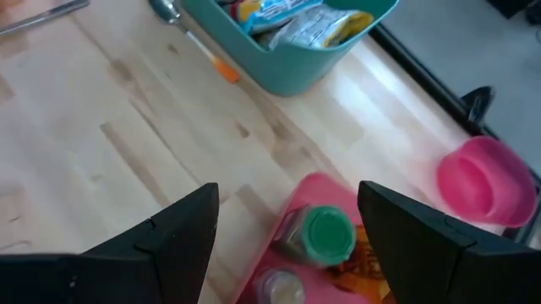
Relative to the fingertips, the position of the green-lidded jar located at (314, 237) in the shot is lower.
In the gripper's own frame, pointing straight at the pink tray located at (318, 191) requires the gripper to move down.
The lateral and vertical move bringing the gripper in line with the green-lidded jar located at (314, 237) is 2.3 cm right and 7.7 cm down.
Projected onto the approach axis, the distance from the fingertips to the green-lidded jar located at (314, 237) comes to 7.3 cm.
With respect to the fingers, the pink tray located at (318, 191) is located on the right.
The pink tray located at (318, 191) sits 32.0 cm from the camera.
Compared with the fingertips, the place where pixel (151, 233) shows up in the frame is lower.
